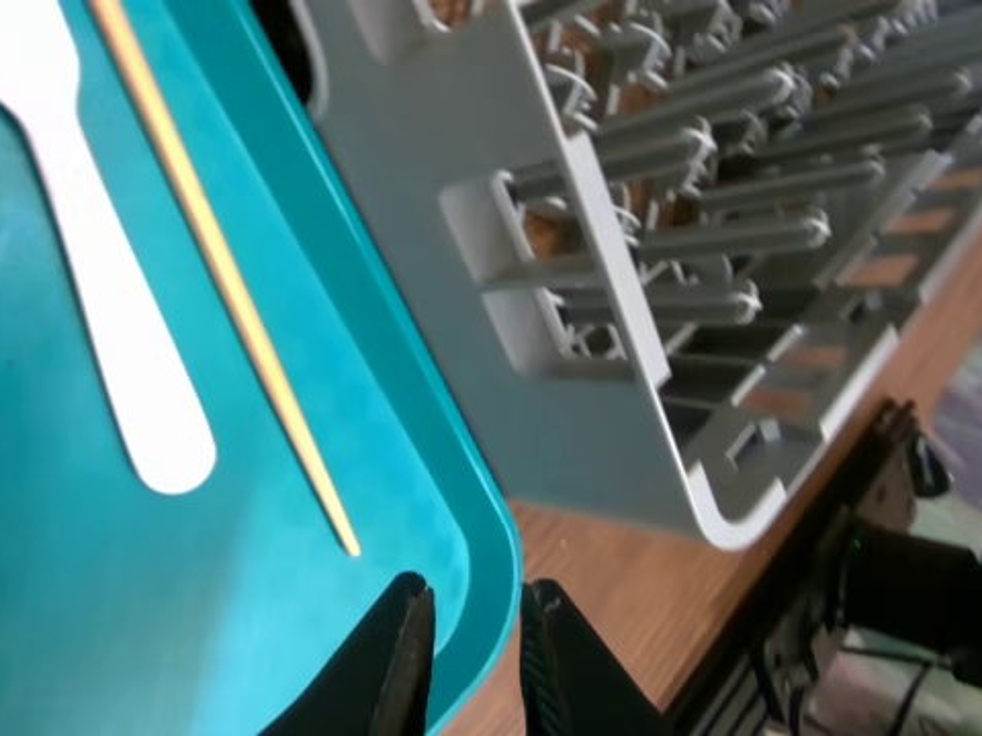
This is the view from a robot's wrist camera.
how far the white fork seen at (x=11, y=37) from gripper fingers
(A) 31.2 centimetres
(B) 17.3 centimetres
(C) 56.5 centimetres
B
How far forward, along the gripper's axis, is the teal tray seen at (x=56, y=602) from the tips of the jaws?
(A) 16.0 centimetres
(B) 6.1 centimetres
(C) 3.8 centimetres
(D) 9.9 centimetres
B
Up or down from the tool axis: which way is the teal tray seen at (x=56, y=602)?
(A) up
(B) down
B
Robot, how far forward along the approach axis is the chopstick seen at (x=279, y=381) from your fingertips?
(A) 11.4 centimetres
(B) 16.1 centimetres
A
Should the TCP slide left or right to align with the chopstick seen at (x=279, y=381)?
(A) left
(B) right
A
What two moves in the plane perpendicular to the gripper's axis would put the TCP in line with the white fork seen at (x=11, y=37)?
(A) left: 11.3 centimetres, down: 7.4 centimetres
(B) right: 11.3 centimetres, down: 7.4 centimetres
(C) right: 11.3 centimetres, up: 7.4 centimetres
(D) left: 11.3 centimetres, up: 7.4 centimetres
D
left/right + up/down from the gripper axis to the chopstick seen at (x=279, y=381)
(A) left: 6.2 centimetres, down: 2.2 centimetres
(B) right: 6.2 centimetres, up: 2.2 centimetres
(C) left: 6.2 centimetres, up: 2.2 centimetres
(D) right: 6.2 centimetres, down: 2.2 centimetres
A
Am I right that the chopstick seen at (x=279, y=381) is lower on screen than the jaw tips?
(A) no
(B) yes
A
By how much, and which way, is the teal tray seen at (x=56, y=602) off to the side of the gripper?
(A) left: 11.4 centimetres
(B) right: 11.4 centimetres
A
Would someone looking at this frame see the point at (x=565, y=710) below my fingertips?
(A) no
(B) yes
B
